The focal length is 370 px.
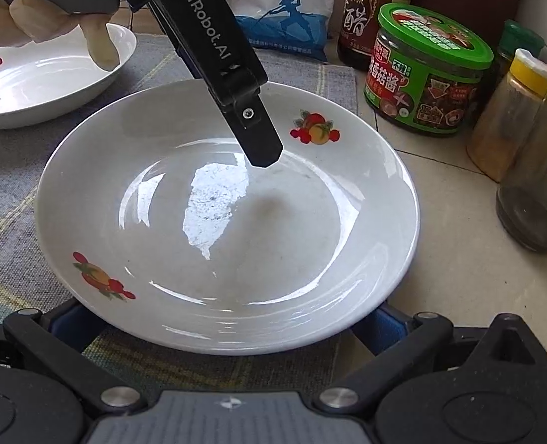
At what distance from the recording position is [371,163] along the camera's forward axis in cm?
18.1

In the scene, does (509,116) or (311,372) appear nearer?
(311,372)

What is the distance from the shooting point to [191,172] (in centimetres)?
18.6

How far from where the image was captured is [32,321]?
0.076 metres

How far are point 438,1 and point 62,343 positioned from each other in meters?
0.380

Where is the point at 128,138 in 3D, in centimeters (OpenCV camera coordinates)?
(-7.5, -4.3, 17.9)

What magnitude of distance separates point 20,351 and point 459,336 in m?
0.108

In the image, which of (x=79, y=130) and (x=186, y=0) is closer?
(x=186, y=0)

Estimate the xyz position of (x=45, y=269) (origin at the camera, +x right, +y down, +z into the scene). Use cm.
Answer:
(-10.6, 2.4, 15.0)

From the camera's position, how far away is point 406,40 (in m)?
0.230

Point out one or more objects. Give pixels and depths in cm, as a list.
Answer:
- white fruit-print plate (229, 221): 17.0 cm

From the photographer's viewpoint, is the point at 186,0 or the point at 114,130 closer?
the point at 186,0

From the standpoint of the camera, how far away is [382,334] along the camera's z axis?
0.348 feet

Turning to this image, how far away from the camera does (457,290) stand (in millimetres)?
177

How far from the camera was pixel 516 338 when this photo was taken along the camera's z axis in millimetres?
75

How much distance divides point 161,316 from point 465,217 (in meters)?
0.192

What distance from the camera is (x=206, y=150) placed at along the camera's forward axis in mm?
196

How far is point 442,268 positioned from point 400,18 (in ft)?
0.643
